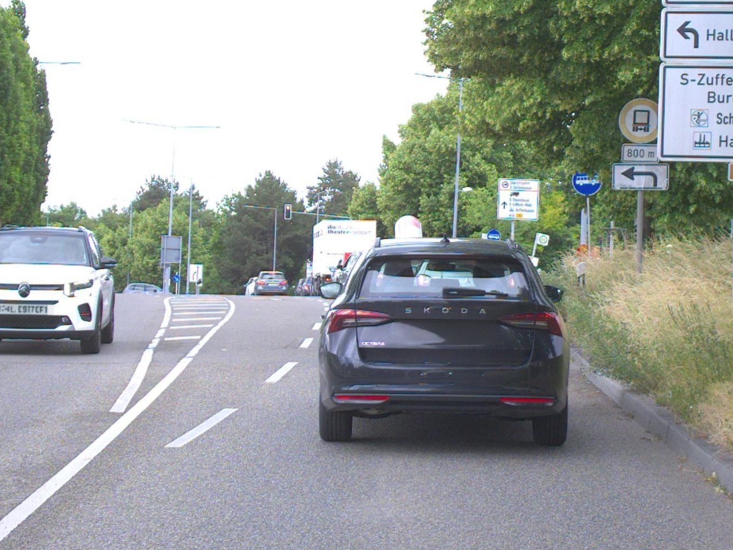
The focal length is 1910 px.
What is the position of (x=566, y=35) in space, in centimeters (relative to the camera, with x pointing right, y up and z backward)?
(261, 310, -2488)

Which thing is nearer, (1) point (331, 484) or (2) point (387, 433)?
(1) point (331, 484)

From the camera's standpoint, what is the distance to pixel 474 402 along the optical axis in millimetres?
12150

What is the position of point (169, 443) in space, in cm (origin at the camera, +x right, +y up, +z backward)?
(-139, -118, -1353)

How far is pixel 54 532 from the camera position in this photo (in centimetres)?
961

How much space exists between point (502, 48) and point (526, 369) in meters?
13.1

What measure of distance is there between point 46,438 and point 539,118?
87.7 ft

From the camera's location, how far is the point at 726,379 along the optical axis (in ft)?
46.8

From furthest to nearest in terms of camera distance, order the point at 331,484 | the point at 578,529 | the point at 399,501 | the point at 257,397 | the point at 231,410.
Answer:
the point at 257,397, the point at 231,410, the point at 331,484, the point at 399,501, the point at 578,529

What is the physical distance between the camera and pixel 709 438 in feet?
42.3

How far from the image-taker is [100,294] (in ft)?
78.8

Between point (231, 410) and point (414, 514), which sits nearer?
point (414, 514)

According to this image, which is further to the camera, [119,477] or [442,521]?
[119,477]

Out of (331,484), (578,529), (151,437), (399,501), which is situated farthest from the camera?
(151,437)

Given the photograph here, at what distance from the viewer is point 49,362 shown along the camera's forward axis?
2170cm

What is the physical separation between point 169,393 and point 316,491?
6.67 m

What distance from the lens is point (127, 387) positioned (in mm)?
18412

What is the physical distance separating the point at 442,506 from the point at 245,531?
143 cm

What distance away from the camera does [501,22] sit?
24.2 m

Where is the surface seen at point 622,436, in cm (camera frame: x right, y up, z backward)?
(195, -123, -1463)

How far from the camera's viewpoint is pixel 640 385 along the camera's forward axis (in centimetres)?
1684

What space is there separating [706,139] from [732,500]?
10.8m

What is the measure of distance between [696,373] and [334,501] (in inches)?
222
